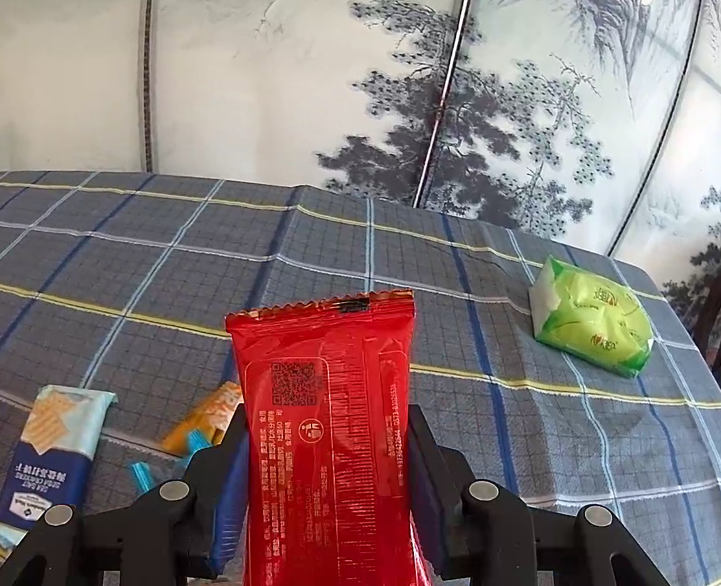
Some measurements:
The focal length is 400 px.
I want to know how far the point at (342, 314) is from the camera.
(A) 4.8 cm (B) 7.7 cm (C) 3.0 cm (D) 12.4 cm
(D) 12.4 cm
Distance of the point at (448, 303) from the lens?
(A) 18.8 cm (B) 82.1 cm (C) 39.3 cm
(C) 39.3 cm
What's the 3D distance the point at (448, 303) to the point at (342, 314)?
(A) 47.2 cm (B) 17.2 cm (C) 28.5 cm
(C) 28.5 cm
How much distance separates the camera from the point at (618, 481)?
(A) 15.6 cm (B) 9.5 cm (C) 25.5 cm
(C) 25.5 cm
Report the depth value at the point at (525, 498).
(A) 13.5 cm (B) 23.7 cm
(B) 23.7 cm
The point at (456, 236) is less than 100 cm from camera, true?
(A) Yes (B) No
(A) Yes
